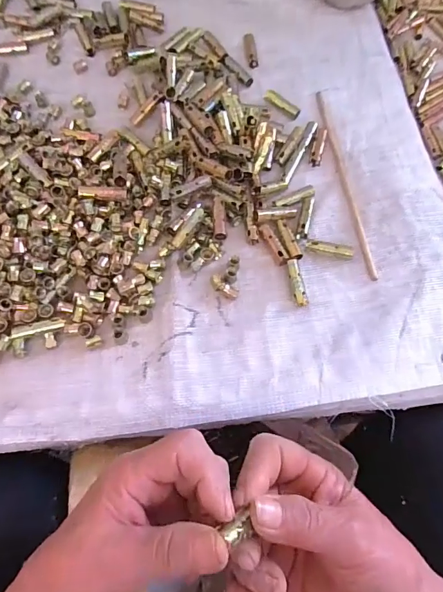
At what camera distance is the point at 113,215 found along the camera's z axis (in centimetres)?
36.9

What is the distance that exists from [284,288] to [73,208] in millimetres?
197

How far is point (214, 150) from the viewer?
1.295 ft

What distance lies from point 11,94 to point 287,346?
38.0cm

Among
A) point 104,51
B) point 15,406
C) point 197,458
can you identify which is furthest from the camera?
point 104,51

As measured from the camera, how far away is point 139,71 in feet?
1.488

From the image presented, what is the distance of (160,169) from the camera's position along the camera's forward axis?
39.2 cm

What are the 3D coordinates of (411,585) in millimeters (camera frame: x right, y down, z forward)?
(99, 151, 219)

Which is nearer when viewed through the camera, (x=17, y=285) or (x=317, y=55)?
(x=17, y=285)

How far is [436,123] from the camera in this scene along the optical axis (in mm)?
444

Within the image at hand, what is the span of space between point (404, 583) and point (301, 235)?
0.846 feet

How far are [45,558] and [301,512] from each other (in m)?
0.134

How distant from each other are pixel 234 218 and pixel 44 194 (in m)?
0.167

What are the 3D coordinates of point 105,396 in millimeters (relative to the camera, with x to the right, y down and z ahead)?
(-89, 76, 318)

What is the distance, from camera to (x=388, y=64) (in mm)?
466

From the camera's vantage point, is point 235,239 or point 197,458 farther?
point 235,239

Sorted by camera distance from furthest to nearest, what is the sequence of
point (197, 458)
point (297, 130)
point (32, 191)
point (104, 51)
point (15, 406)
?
point (104, 51) → point (297, 130) → point (32, 191) → point (15, 406) → point (197, 458)

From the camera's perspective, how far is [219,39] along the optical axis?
47.7cm

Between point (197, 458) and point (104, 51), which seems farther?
point (104, 51)

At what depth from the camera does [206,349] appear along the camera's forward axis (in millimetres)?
335

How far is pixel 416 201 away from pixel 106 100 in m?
0.331

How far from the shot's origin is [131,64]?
0.450 metres

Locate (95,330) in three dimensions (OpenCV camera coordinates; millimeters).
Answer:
(-102, 28, 337)
